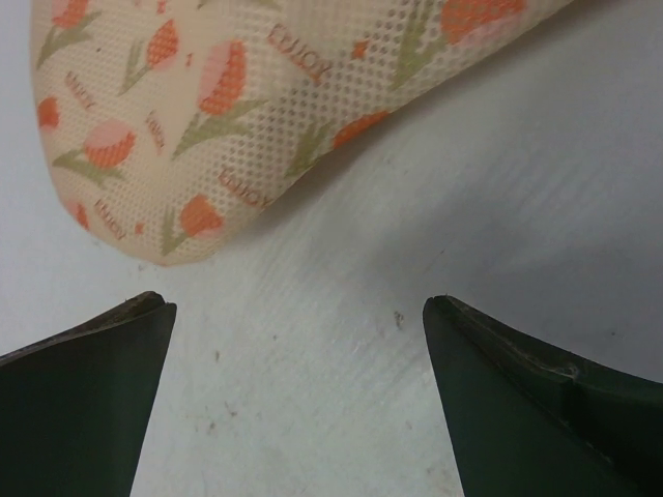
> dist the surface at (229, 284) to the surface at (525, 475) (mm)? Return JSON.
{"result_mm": 161}
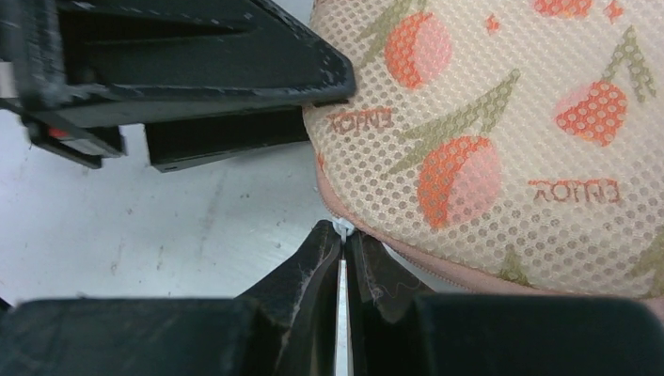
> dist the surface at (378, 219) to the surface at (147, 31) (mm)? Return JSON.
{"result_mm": 84}
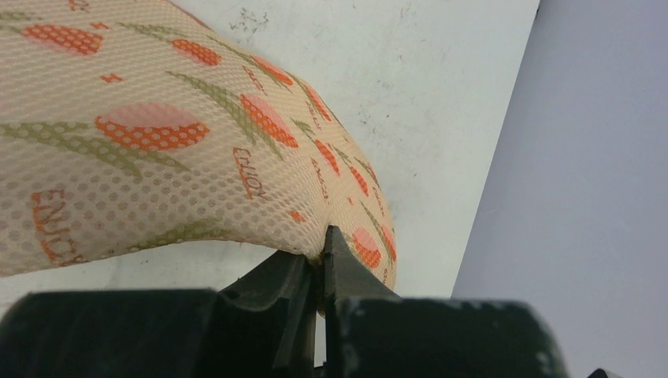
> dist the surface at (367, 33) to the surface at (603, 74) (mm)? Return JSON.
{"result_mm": 482}
